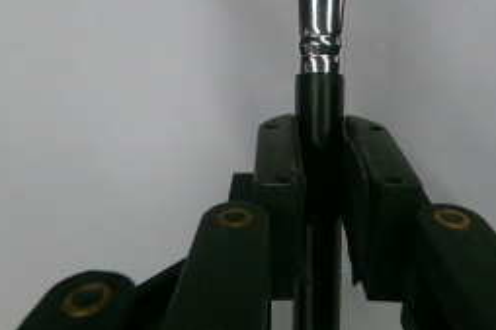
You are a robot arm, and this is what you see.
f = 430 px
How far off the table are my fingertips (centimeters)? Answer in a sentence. The drop is 2.7 cm.
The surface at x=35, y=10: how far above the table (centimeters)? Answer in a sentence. Its height is 0.0 cm.
